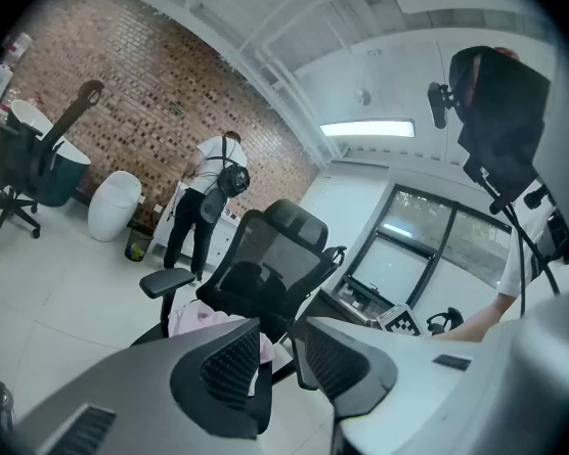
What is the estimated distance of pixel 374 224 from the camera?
6.840 ft

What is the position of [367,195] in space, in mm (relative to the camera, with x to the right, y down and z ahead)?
(1219, -479, 2091)

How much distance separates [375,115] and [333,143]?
2.580ft

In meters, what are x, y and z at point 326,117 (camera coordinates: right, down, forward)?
(0.632, -1.676, 2.030)

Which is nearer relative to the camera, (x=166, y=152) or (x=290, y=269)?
(x=290, y=269)

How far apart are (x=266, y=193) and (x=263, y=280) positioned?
1.892 metres

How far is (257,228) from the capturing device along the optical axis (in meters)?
0.776

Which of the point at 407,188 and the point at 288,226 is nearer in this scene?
the point at 288,226

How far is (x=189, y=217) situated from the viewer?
116.2 cm

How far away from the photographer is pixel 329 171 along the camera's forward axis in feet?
9.086

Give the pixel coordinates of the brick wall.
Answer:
(131, 102)

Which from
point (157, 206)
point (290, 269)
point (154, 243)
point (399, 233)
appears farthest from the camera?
point (399, 233)

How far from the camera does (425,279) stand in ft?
4.632

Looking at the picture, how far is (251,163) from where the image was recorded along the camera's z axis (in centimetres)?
210.3

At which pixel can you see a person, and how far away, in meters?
[207, 198], 1.122 meters

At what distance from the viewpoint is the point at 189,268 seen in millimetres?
1552

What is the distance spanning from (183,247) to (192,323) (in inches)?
52.56

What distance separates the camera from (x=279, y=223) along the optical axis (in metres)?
0.790

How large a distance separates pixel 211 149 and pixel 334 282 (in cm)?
211.7
